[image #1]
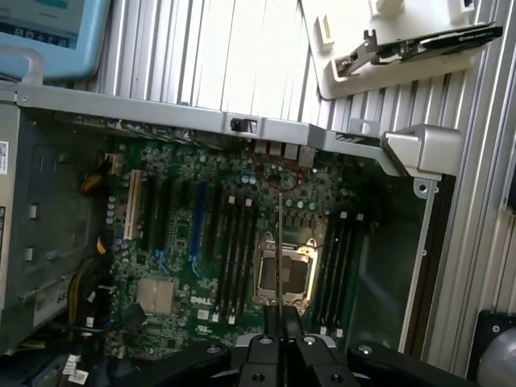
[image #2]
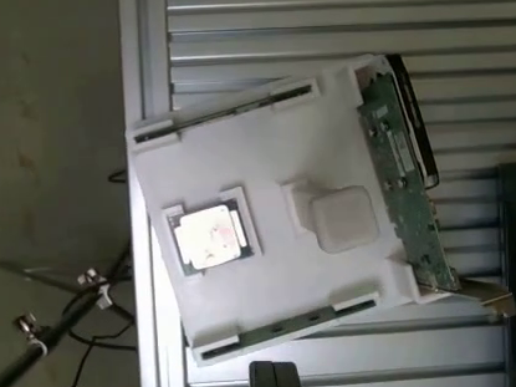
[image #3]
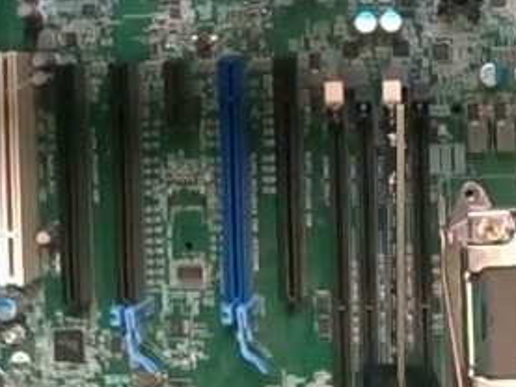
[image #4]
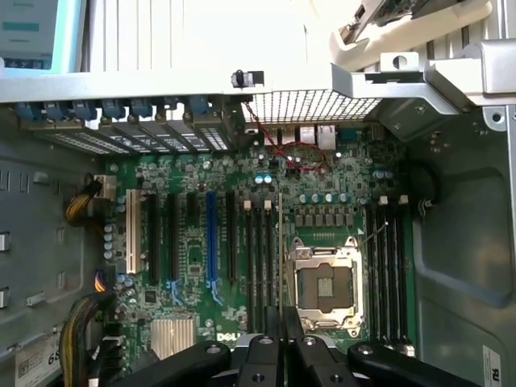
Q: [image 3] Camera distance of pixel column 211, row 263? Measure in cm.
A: 28.8
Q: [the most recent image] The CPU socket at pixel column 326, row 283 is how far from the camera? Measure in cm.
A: 32.6
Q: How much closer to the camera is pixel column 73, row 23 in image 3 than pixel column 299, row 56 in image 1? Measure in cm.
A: 11.9
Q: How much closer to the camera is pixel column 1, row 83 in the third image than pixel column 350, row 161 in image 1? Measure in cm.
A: 9.0
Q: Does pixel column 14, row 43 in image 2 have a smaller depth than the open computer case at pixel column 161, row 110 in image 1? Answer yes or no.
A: no
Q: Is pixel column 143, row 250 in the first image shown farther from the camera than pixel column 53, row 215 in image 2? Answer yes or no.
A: no
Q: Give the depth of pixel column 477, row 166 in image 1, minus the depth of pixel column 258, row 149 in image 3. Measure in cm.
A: 13.6
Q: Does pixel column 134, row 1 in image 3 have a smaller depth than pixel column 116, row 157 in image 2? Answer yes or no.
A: yes
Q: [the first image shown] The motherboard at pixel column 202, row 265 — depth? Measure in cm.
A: 40.4
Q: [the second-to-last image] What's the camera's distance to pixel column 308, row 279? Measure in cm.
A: 28.3
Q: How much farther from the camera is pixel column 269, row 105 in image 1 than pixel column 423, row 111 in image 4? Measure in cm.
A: 19.2
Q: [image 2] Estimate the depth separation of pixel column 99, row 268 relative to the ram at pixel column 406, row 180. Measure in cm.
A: 89.2
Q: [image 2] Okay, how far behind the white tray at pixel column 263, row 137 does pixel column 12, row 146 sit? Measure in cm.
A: 83.7
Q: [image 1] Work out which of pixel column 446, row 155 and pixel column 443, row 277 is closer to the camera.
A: pixel column 446, row 155
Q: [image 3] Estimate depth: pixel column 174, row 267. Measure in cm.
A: 29.0
